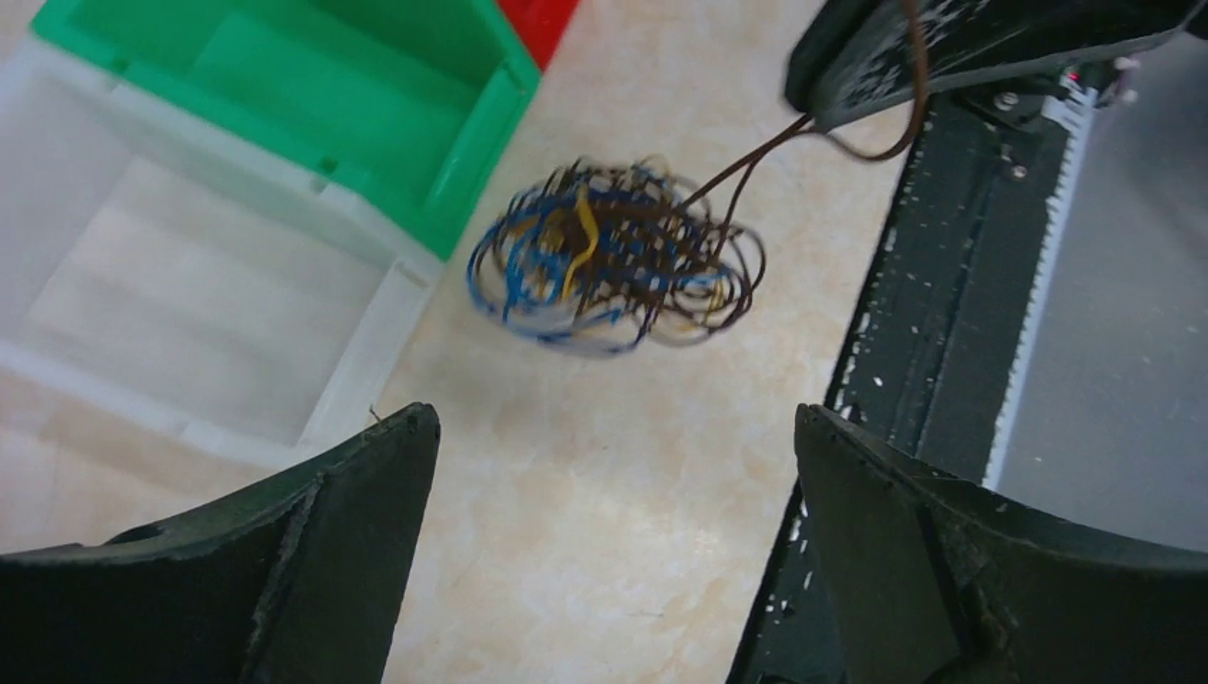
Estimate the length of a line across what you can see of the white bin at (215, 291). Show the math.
True span: about 11.9 cm
Opposite edges: (105, 408), (236, 138)
Span in the image = sqrt((236 - 105)^2 + (408 - 138)^2) = 300 px
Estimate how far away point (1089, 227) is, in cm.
45.5
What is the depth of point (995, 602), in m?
0.070
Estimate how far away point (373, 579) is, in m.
0.110
